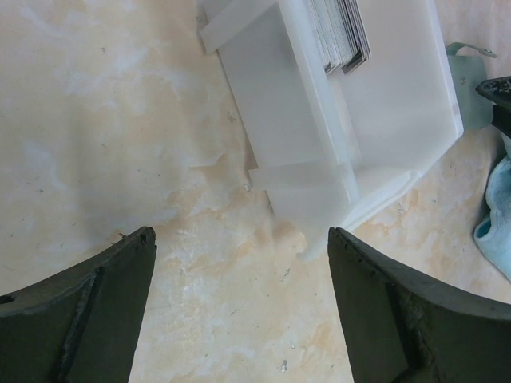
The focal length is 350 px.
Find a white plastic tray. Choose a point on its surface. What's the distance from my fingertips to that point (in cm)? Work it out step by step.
Where the fingertips would meet: pixel (240, 236), depth ~ 14.9 cm
White plastic tray: pixel (313, 132), depth ~ 17.3 cm
Forward = object depth - fingertip depth = 17.3 - 14.9 = 2.4 cm
Right of the fingertips ~ 3.6 cm
Down from the fingertips ~ -4.9 cm
Straight-line distance = sqrt(forward**2 + right**2 + down**2) = sqrt(2.4**2 + 3.6**2 + (-4.9)**2) = 6.5 cm
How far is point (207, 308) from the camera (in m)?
0.212
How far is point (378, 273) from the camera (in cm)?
9.9
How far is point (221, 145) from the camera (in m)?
0.219
